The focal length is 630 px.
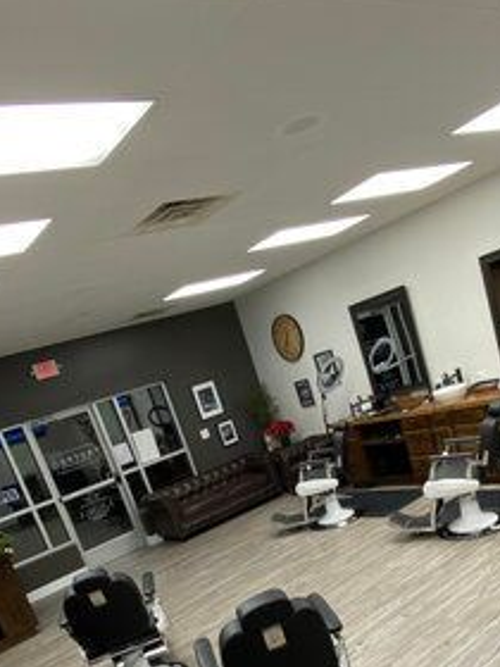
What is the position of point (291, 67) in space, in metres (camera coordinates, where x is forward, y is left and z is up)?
(2.78, -0.18, 0.94)

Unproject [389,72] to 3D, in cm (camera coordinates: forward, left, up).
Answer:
(316, -64, 106)

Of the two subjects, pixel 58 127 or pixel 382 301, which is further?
pixel 382 301

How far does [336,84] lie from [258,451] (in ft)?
24.2

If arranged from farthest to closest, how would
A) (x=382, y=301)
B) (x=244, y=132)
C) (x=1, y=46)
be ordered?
(x=382, y=301) > (x=244, y=132) > (x=1, y=46)

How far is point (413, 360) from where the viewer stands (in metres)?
7.73

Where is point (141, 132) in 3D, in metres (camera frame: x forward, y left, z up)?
(2.97, 0.42, 0.74)

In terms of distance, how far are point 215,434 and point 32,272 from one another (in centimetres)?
532

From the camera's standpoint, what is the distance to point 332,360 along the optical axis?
8824 mm

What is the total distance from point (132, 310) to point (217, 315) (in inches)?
93.6

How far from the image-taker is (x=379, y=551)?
5.38 m

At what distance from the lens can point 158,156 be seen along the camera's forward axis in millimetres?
3323

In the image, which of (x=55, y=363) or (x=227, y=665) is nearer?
(x=227, y=665)

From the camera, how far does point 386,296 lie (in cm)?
790

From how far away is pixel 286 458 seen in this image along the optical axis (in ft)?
28.9

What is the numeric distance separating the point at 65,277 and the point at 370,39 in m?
3.15

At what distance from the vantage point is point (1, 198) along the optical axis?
3.24 meters

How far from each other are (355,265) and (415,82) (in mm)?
4957

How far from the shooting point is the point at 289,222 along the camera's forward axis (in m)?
5.78

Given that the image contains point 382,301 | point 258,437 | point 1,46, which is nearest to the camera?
point 1,46

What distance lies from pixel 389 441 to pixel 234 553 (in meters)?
2.35

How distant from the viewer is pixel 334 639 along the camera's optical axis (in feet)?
8.82

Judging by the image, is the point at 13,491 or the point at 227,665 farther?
the point at 13,491
